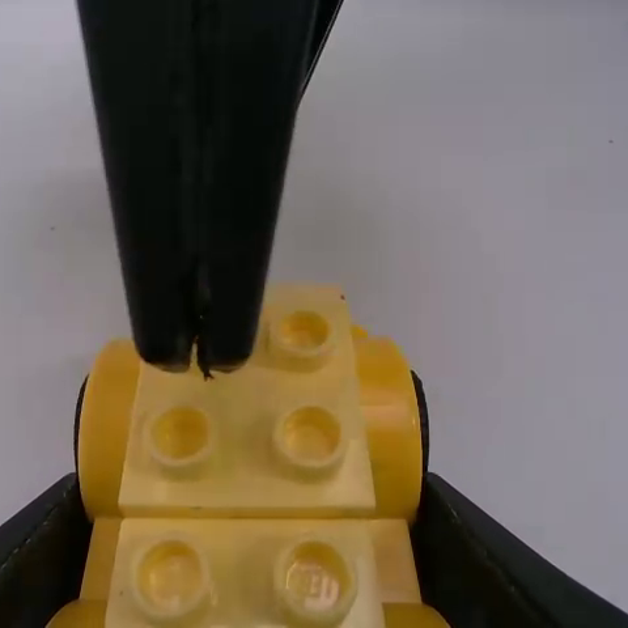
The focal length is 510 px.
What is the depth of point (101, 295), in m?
0.139
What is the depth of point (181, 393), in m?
0.071
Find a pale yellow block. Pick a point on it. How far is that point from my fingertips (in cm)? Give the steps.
Where the fingertips would meet: pixel (245, 504), depth ~ 9.5 cm
Pale yellow block: pixel (212, 452), depth ~ 6.4 cm
Ahead = object depth - fingertip depth = 6.4 - 9.5 = -3.1 cm
Right of the fingertips ~ -0.4 cm
Down from the fingertips ~ -1.8 cm
Distance = sqrt(ahead**2 + right**2 + down**2) = sqrt((-3.1)**2 + (-0.4)**2 + (-1.8)**2) = 3.6 cm
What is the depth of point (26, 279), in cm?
14.3
